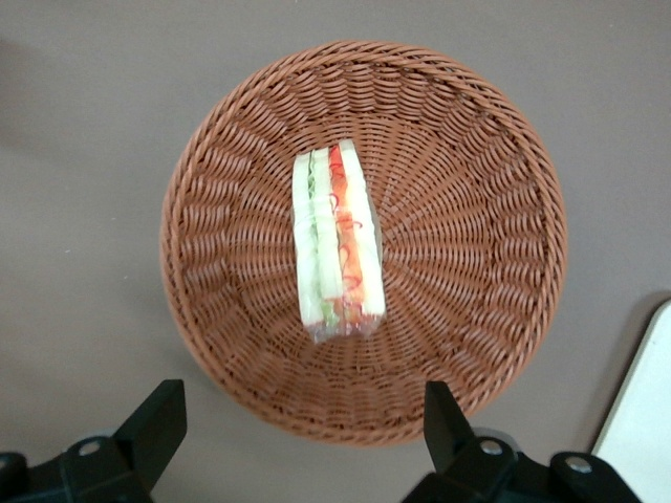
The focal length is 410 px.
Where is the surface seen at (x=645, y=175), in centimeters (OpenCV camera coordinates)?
(26.4, -7.0, 34.8)

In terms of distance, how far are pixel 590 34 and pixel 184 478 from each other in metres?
0.518

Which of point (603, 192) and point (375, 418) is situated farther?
point (603, 192)

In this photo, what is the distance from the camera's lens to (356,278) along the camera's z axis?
0.228 metres

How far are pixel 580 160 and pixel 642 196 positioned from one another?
0.063m

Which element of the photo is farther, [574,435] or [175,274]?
[574,435]

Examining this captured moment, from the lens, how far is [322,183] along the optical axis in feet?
0.860

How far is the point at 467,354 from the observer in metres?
0.324

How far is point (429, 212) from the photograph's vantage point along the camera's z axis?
32.7cm

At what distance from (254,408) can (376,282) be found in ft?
0.481

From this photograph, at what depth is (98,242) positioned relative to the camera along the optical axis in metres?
0.343

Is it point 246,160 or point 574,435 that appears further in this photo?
point 574,435

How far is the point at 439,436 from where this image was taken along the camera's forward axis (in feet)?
0.403

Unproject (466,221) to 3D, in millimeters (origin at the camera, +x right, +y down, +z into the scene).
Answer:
(104, -29, 330)

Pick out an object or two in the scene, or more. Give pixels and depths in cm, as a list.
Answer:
- sandwich [336,253]: 23.5 cm
- basket [471,241]: 33.2 cm
- tray [645,419]: 36.0 cm

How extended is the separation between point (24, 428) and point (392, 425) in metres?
0.318

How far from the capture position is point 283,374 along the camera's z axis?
32.8cm

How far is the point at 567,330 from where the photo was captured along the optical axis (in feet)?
1.170
